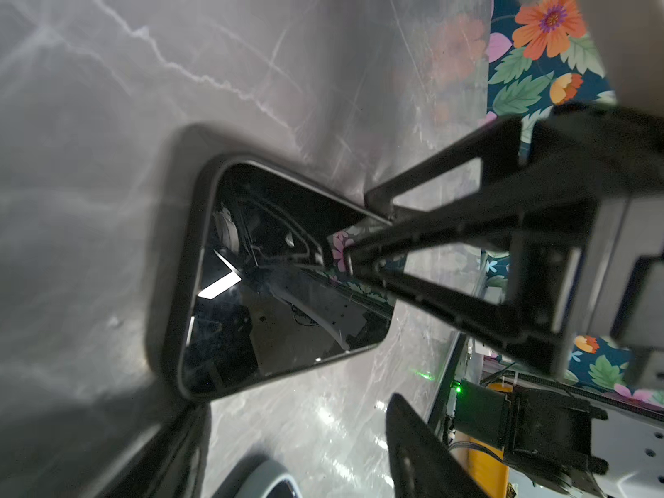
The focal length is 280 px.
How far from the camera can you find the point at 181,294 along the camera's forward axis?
80 mm

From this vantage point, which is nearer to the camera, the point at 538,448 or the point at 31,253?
the point at 31,253

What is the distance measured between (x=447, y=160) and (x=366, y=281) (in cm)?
7.5

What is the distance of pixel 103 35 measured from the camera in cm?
6.0

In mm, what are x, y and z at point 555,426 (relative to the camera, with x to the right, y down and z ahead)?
(240, 181, 331)

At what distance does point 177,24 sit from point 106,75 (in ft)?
0.085

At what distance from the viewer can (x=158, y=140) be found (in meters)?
0.072

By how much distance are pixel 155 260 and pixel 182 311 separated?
0.016m

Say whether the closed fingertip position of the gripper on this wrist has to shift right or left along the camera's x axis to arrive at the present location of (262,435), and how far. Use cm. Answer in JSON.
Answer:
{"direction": "left", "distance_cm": 1.9}

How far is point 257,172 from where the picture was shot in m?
0.095

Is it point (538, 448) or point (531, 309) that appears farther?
point (538, 448)

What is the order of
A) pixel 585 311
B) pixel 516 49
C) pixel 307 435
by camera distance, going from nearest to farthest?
pixel 585 311
pixel 307 435
pixel 516 49

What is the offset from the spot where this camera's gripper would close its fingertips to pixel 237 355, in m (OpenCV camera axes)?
(-0.022, -0.017, 0.002)

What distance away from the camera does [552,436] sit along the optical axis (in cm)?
32.6

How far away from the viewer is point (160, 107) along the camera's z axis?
7.1 centimetres

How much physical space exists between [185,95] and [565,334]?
130 millimetres

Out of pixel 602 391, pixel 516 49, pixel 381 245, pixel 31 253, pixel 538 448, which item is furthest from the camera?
pixel 602 391

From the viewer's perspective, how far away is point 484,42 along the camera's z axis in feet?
1.290

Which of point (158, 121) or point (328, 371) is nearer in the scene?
point (158, 121)

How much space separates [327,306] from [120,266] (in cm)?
8.8

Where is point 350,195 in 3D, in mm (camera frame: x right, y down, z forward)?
(9, -28, 158)

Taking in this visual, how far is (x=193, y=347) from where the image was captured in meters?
0.081

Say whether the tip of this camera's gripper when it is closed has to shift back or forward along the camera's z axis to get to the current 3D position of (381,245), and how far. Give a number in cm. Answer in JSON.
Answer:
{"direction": "forward", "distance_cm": 1.9}

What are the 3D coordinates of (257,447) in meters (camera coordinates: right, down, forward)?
(-0.033, 0.081, 0.117)

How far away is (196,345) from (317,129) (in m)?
0.098

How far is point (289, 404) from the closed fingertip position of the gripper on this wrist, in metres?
0.045

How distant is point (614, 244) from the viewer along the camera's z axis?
7.8 cm
